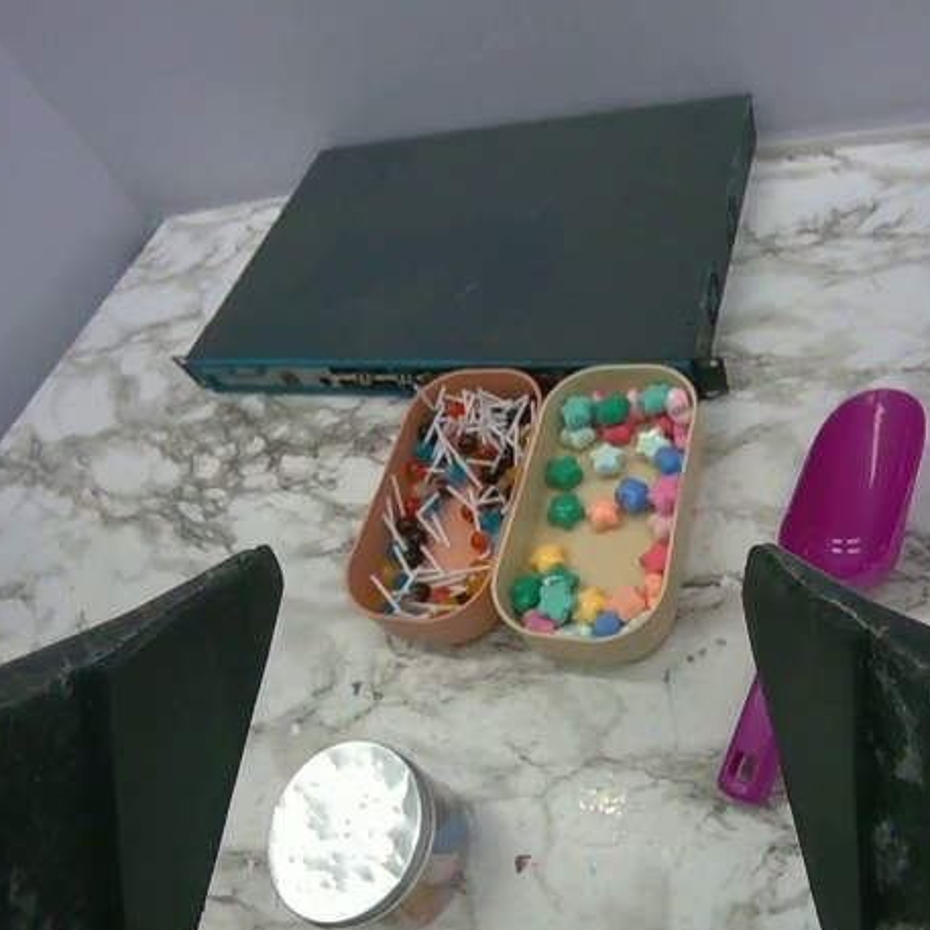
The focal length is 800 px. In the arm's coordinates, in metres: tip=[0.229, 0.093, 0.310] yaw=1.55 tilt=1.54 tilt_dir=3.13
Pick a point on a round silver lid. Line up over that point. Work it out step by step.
Round silver lid: at (353, 817)
Going straight down, the gripper lands at: (727, 875)
Gap right in the image ≈ -0.166 m
Gap up in the image ≈ 0.025 m
Image right, in the arm's axes = (cos(yaw), sin(yaw)) = (cos(1.55), sin(1.55)) = (0.021, 1.000)
Image up, in the arm's axes = (-sin(yaw), cos(yaw)) = (-1.000, 0.021)
Move = gap right · image right + gap up · image up = -0.166 · (0.021, 1.000) + 0.025 · (-1.000, 0.021) = (-0.028, -0.165) m
Target = tip + move = (0.229, 0.093) + (-0.028, -0.165) = (0.201, -0.072) m
Length of the move = √((-0.028)² + (-0.165)²) = 0.167 m
Lined up before moving (within 0.02 m)? 0.167 ≥ 0.02, so no
